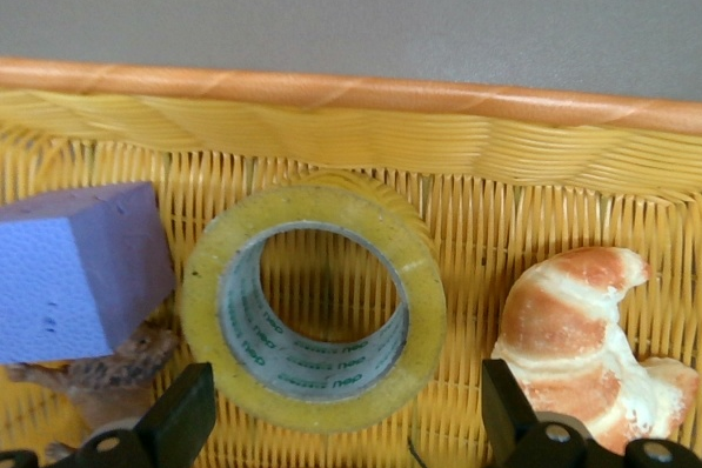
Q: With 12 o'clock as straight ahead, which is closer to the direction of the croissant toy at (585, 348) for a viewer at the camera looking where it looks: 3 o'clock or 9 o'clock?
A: 3 o'clock
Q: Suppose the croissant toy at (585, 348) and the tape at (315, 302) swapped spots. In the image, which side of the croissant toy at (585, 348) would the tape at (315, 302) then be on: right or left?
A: right
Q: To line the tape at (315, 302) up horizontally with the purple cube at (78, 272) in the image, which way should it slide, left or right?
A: left
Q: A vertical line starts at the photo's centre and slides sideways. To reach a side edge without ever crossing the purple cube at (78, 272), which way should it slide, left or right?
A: right
